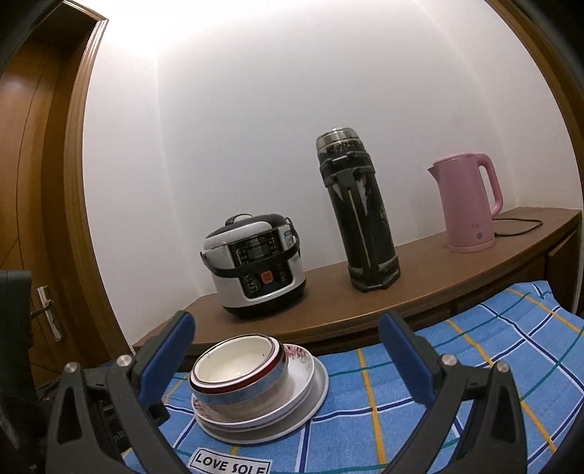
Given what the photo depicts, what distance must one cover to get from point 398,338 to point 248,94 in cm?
89.0

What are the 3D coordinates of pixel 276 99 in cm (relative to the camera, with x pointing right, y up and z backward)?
(-3.1, 54.3, -67.8)

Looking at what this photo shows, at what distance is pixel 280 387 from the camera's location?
21.2cm

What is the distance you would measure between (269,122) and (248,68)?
294mm

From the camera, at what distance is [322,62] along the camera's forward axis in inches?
24.61

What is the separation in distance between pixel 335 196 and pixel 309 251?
330 millimetres

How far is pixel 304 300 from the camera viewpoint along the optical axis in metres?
0.487

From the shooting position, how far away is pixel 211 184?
0.760m

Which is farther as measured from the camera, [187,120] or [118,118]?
[187,120]

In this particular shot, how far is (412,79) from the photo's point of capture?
1.889 ft

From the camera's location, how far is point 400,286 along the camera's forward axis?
0.387 m

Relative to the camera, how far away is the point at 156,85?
0.709 metres

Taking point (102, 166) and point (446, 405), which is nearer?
point (446, 405)

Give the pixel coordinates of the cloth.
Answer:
(401, 383)

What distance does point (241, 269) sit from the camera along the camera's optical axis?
0.429m

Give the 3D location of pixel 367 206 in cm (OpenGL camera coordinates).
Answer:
(15.6, 8.2, -40.0)

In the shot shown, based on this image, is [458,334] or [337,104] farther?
[337,104]

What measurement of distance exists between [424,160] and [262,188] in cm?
58.8
